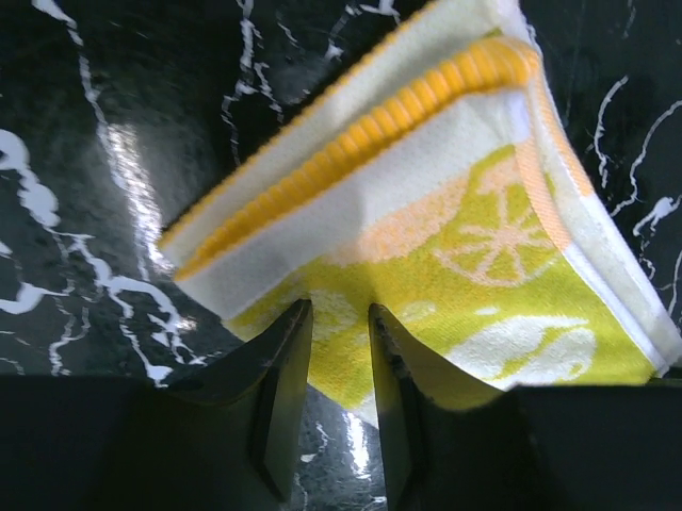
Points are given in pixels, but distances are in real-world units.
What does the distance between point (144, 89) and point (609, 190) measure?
17.1 centimetres

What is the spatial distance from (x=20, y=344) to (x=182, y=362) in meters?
0.052

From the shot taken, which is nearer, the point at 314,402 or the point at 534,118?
the point at 534,118

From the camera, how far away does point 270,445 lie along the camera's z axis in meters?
0.072

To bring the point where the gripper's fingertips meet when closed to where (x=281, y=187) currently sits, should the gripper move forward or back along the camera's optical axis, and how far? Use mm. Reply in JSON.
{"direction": "back", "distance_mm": 21}

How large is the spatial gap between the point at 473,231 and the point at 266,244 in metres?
0.071

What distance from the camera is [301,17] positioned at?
114 millimetres

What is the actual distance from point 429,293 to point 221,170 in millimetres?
84

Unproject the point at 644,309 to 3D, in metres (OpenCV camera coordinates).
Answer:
(0.136, 0.023, 0.186)

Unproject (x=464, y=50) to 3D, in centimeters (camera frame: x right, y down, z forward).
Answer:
(3.6, -6.1, 12.1)

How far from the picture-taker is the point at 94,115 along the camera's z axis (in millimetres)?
113

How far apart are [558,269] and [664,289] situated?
8.2 cm

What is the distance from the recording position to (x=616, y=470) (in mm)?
30

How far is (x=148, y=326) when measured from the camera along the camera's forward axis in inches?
5.70

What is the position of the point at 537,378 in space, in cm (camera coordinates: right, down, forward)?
(8.8, 5.4, 18.6)

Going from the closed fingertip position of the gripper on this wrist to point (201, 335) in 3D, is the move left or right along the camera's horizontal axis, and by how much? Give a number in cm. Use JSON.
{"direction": "left", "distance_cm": 4.9}

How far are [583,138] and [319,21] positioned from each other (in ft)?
0.343

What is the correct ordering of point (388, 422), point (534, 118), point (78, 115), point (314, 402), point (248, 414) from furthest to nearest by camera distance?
point (314, 402)
point (534, 118)
point (78, 115)
point (388, 422)
point (248, 414)

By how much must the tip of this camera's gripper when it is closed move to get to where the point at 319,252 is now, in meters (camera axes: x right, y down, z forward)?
(-0.006, -0.021, -0.013)

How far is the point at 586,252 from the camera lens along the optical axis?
0.534 feet

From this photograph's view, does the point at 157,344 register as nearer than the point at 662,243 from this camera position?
Yes

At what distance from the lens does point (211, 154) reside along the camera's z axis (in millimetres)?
125

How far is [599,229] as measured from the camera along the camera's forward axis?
0.160 metres

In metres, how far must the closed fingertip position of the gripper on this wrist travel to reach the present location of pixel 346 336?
0.011

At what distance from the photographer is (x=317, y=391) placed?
17.6cm

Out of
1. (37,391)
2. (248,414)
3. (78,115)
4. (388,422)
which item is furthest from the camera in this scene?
(78,115)

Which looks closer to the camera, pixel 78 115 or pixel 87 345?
pixel 78 115
